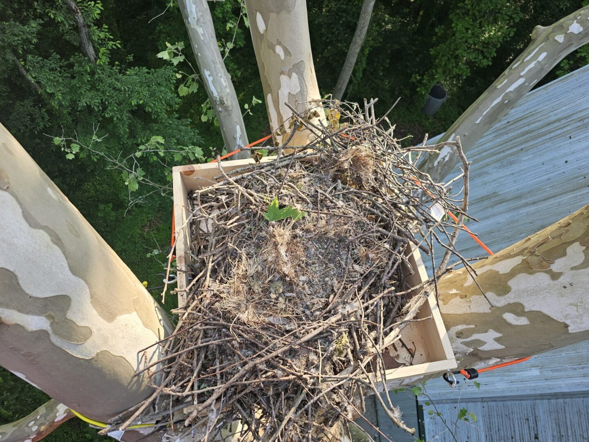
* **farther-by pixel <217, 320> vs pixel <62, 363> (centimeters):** 22
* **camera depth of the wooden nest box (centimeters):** 113
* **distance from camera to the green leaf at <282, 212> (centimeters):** 106
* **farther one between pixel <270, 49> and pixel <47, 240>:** pixel <270, 49>
